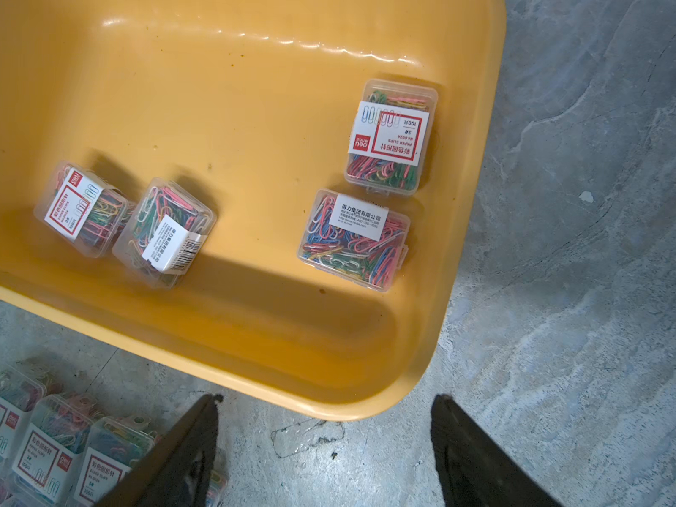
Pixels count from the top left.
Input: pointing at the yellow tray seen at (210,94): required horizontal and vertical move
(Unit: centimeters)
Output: 9.7 centimeters to the left, then 9.1 centimeters up
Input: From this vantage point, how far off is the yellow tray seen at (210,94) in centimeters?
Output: 24.6 centimeters
